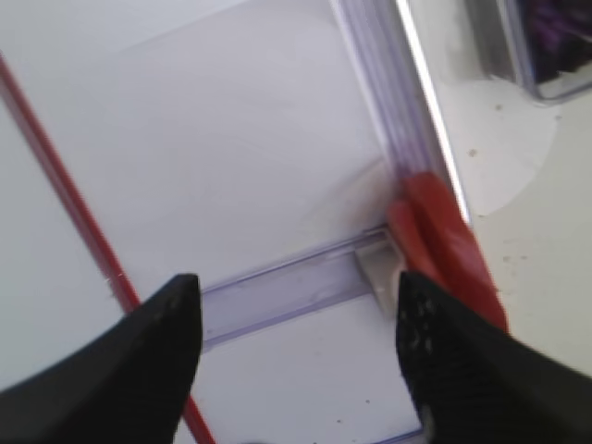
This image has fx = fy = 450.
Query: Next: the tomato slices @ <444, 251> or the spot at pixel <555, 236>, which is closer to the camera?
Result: the tomato slices @ <444, 251>
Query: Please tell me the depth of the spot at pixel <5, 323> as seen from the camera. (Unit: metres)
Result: around 0.253 m
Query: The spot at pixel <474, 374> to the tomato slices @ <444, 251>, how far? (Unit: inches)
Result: around 4.3 in
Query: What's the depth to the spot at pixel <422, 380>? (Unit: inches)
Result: around 4.0 in
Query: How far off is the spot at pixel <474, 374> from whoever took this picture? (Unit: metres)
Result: around 0.075 m
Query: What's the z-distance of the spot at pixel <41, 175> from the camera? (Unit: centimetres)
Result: around 22.7 cm
